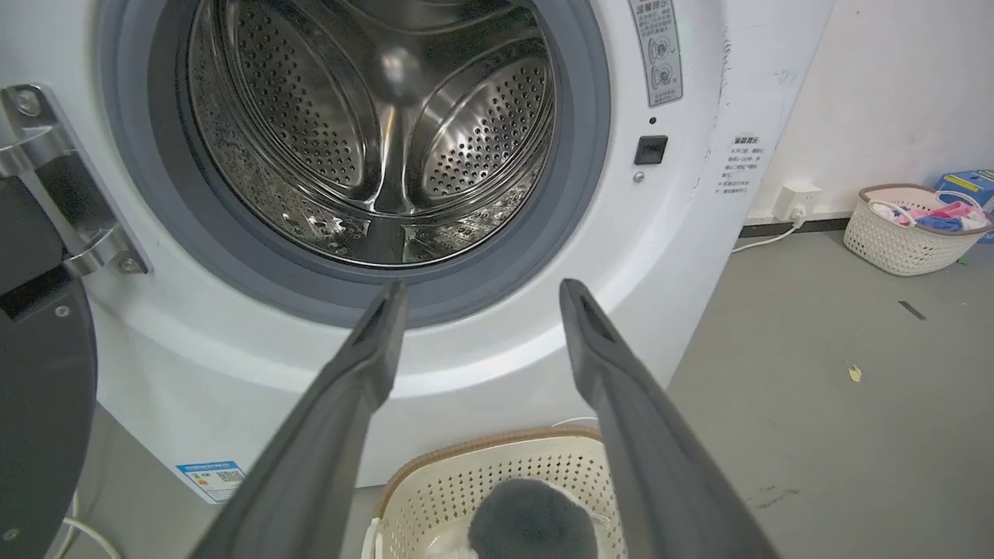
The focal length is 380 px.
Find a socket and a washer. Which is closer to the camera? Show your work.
Socket: at (798, 192), depth ≈ 94.5 cm
Washer: at (477, 148), depth ≈ 66.9 cm
Compare the depths: 66.9 < 94.5
Closer: washer
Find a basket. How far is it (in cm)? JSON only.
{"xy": [898, 255], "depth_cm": 88.7}
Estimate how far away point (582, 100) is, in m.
0.260
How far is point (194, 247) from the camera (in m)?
0.291
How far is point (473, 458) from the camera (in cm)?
44.7
